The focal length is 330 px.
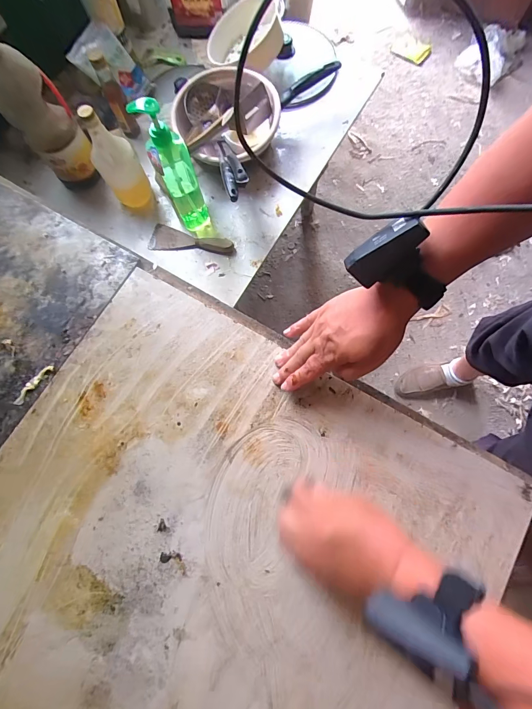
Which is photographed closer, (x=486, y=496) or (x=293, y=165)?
(x=486, y=496)

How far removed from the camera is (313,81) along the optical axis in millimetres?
722

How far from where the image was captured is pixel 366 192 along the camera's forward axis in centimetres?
123.7

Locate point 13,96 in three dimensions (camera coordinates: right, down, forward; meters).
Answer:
(-0.453, -0.463, 0.584)

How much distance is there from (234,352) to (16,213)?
1.346 ft

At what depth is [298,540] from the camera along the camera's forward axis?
0.321m

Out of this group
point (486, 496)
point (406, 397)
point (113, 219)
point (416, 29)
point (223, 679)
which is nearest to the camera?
point (223, 679)

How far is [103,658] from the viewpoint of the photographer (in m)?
0.357

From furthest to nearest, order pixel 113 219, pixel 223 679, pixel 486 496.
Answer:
pixel 113 219 > pixel 486 496 > pixel 223 679

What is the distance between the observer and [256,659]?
35.1cm

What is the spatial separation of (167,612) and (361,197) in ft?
4.350

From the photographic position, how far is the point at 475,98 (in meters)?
1.256

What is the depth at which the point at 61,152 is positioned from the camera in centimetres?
70.9

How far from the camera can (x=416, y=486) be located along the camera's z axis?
1.277 ft

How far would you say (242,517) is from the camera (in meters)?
0.389

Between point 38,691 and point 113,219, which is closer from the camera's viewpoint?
point 38,691

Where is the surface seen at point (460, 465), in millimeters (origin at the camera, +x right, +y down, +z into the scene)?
(236, 134, 394)

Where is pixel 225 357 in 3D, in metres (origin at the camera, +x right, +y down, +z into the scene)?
(-0.055, 0.004, 0.439)

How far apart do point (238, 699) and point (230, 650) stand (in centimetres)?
4.4

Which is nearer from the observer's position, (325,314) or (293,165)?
(325,314)

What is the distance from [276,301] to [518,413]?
87.1cm

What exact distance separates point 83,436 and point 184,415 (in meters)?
0.134

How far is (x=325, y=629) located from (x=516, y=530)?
9.66 inches
